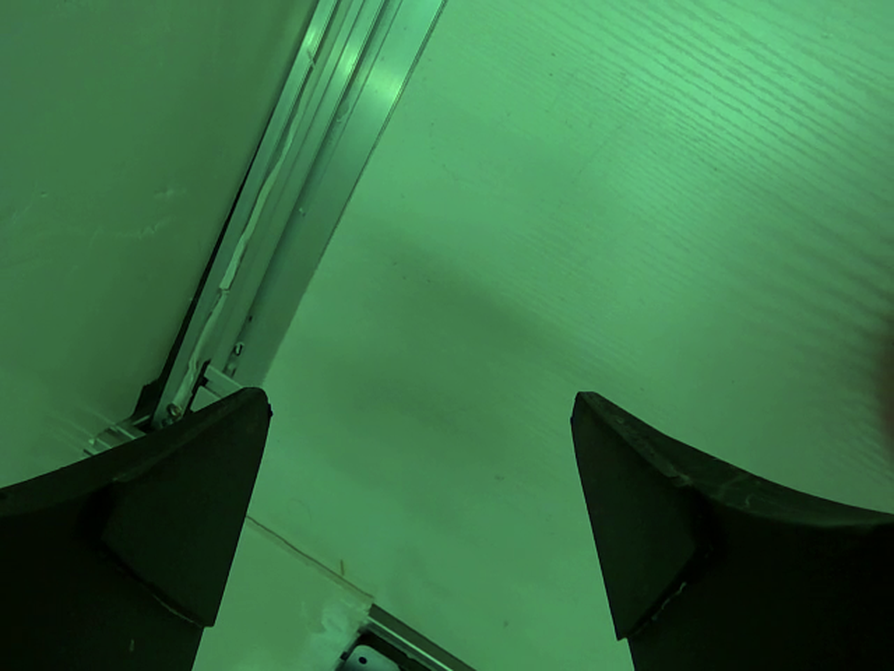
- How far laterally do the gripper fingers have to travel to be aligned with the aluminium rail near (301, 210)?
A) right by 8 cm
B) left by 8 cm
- B) left by 8 cm
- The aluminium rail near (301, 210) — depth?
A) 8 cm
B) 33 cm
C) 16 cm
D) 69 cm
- B) 33 cm
